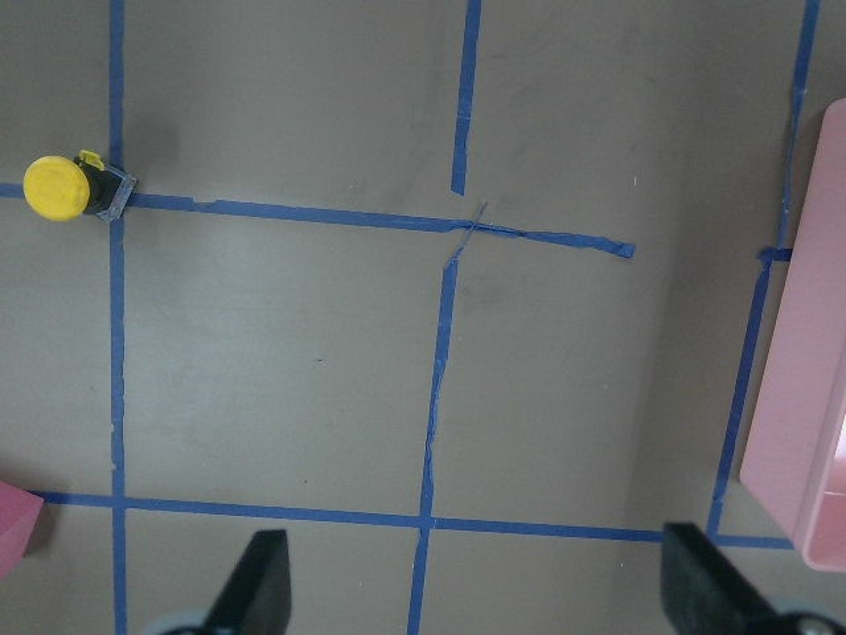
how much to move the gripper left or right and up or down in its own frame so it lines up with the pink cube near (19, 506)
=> Left: 32.4 centimeters; down: 11.5 centimeters
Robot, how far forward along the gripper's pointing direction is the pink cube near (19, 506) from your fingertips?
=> Approx. 29.0 centimeters
